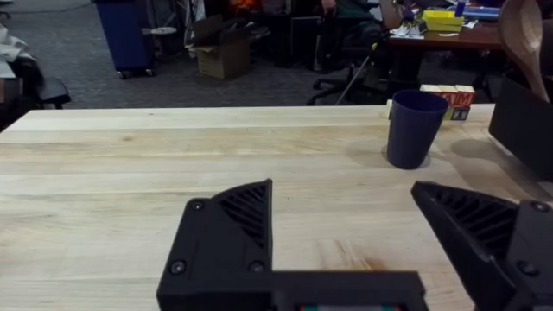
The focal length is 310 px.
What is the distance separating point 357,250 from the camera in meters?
0.348

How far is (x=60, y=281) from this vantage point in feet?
1.052

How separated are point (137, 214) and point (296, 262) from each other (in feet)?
0.671

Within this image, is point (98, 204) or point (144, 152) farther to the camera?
point (144, 152)

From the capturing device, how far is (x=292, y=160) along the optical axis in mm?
474

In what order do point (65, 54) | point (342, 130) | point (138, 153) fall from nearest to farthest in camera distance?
point (138, 153), point (342, 130), point (65, 54)

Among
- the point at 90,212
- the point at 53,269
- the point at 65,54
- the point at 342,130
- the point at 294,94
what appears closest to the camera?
the point at 53,269

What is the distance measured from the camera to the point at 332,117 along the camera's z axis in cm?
57.0

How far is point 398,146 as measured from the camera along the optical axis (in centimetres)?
45.4

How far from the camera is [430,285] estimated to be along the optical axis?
0.316m

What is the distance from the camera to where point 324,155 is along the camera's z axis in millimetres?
481

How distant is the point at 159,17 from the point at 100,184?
11.671ft

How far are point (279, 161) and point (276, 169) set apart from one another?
0.021m

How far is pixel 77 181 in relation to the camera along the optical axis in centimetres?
43.8

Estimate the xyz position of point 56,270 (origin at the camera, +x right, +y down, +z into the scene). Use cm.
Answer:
(-22.9, 11.8, 33.0)

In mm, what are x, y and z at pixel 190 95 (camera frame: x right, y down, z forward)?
(-673, -509, 2531)

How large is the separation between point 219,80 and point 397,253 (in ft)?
8.553

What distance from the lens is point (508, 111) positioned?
46.0cm

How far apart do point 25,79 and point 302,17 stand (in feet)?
7.446

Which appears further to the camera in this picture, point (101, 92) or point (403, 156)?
point (101, 92)

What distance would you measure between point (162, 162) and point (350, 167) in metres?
0.279

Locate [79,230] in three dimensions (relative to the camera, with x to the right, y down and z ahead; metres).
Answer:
(-0.231, 0.085, 0.372)
